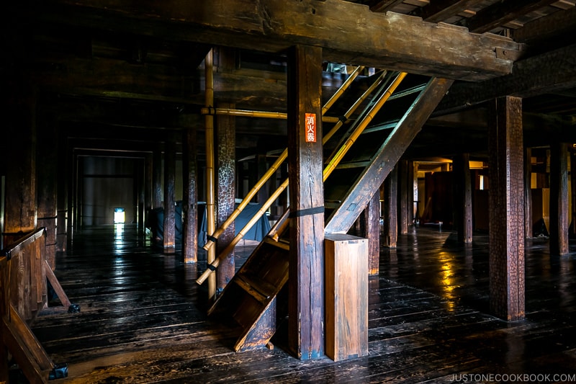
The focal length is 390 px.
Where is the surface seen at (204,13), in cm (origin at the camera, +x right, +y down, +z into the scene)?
(-55, -116, 256)

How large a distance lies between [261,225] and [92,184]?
33.1ft

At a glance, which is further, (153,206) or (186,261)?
(153,206)

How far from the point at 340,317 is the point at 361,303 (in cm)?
22

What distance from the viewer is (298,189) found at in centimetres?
308

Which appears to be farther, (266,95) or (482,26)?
(266,95)

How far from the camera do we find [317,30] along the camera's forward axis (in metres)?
2.92

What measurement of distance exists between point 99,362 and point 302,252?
5.74 feet

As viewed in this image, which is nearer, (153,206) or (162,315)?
(162,315)

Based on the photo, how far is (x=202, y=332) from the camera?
12.0ft

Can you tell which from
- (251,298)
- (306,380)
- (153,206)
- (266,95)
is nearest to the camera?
(306,380)

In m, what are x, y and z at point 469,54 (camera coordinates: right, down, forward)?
(1.63, -1.23, 3.53)

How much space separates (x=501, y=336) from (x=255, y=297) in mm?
2244

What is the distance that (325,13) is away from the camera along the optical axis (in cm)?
295

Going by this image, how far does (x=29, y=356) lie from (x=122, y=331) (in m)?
1.23

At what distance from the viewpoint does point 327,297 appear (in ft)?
10.3

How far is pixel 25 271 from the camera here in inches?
139

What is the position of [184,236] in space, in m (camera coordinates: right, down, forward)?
(-1.96, 0.85, 7.46)

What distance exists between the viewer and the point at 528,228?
10.7 meters

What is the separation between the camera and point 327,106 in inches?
185

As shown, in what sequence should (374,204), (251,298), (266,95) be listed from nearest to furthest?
(251,298) → (266,95) → (374,204)

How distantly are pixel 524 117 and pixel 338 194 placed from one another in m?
5.36

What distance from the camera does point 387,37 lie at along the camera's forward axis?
3.12 meters
